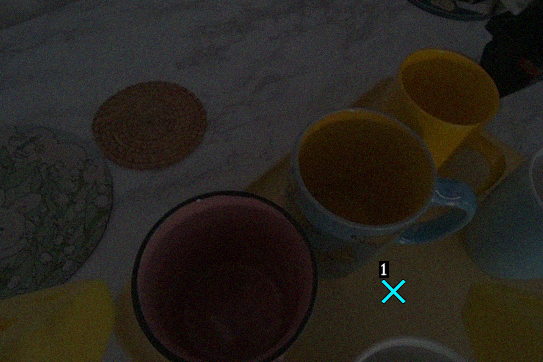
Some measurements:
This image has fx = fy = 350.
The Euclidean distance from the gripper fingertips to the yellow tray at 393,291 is twenty-two centimetres.
